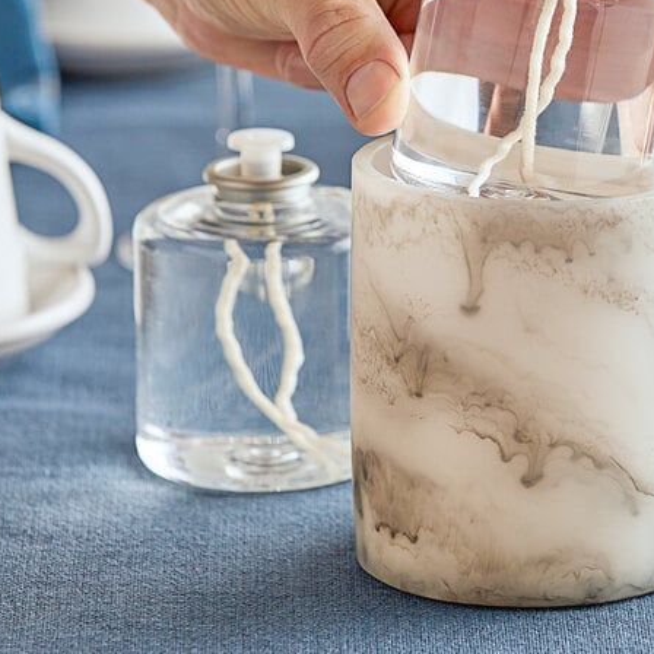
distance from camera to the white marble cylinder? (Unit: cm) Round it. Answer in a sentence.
I'd estimate 68cm.
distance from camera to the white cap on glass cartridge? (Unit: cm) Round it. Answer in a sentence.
I'd estimate 77cm.
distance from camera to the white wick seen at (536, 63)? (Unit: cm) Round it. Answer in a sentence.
I'd estimate 68cm.
